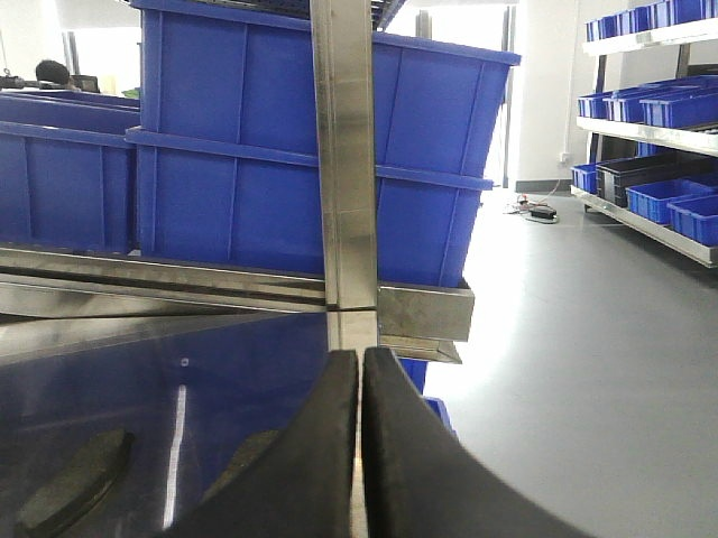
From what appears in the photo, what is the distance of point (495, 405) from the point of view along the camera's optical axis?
2.07 meters

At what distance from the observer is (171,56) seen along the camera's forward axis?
2.209ft

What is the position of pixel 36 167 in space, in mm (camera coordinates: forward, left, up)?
(750, 431, 113)

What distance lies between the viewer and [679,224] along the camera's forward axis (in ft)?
10.83

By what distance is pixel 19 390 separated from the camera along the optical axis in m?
0.51

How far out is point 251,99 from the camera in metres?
0.69

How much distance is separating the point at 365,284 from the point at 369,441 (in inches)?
22.25

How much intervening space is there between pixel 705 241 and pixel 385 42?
3099mm

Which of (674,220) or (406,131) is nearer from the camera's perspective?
(406,131)

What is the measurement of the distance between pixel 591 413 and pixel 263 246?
66.80 inches

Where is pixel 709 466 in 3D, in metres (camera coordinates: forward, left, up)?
(1.710, -1.081, -0.663)

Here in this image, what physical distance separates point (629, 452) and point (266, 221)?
1.61 metres

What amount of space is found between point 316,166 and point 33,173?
389 millimetres

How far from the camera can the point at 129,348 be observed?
0.59 meters

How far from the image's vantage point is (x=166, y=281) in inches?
27.90

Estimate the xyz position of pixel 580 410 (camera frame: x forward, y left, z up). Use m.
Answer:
(2.016, -0.806, -0.577)

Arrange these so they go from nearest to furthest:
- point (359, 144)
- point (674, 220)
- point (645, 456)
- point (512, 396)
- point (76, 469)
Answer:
point (76, 469) → point (359, 144) → point (645, 456) → point (512, 396) → point (674, 220)

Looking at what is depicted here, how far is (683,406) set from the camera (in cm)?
202.8

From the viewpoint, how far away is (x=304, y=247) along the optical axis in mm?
745

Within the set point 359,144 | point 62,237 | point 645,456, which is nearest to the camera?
point 359,144

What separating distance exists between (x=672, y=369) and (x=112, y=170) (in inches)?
90.63

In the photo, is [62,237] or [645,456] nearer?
[62,237]

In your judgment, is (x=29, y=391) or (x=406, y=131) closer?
(x=29, y=391)
